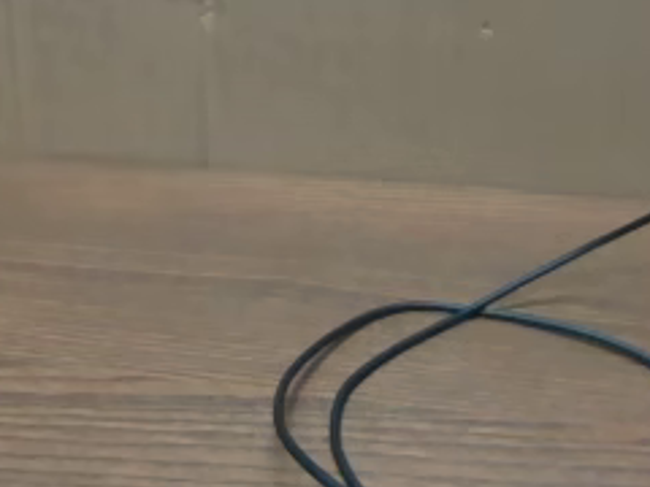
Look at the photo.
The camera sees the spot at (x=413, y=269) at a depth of 52 centimetres.
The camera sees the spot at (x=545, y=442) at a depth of 39 centimetres.
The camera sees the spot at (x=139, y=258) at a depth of 53 centimetres.
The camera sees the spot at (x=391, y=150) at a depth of 62 centimetres.
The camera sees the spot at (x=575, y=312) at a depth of 48 centimetres.
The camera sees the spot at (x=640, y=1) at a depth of 55 centimetres.
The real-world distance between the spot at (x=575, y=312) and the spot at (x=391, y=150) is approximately 19 centimetres.
